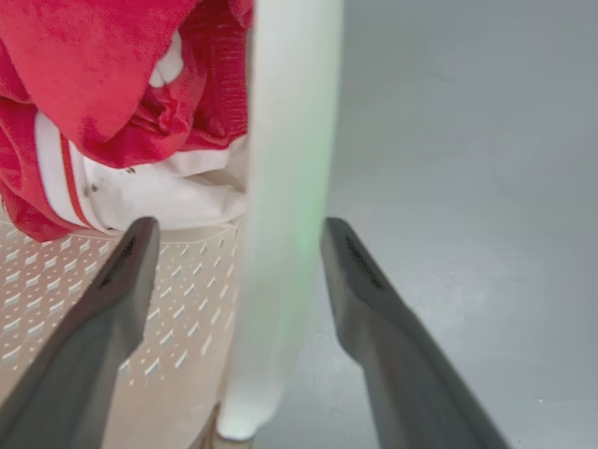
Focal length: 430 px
<question>does point [80, 88] sit closer to the lens than point [562, 403] does
Answer yes or no.</question>
<answer>yes</answer>
<question>How far is point [465, 220] from me, looking through this camera?</question>
<answer>24.2 cm</answer>
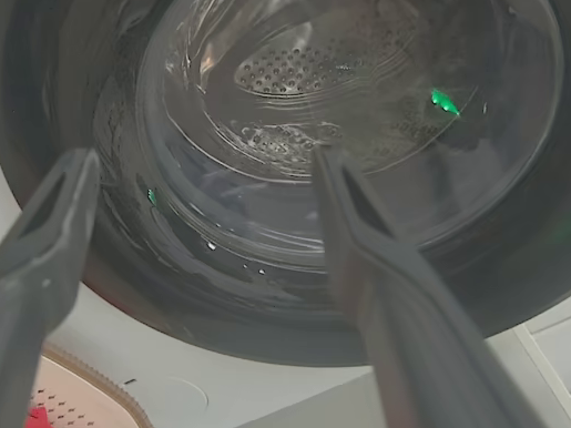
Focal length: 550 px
<question>How far is point [264, 302] from me, looking through this camera?</question>
<answer>51.8 cm</answer>
